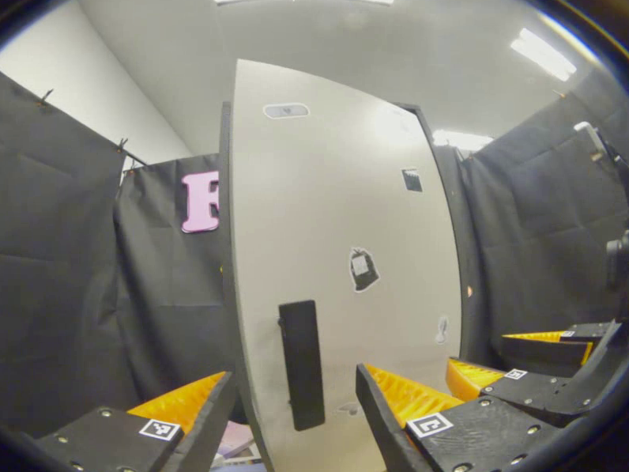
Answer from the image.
Prompt: Who is nearer to the camera, the spot at (141, 193) or the spot at (123, 380)?
Response: The spot at (141, 193) and the spot at (123, 380) differ in depth, and the closer of them is the spot at (123, 380).

Prompt: What distance separates the spot at (482, 257) from the camera?
Response: Along the camera's viewing axis, the spot at (482, 257) is 111.8 centimetres out.

Prompt: How do the spot at (186, 142) and the spot at (112, 77) compare, which is closer to the camera?
Response: Depth-wise, of the spot at (186, 142) and the spot at (112, 77), the nearer is the spot at (112, 77).

Prompt: Quick sanity check: the spot at (483, 313) more than 200 centimetres out from the camera? (Y/N)
Response: N

Prompt: Is distance camera to the spot at (153, 125) smaller than 90 centimetres? (Y/N)
Response: N

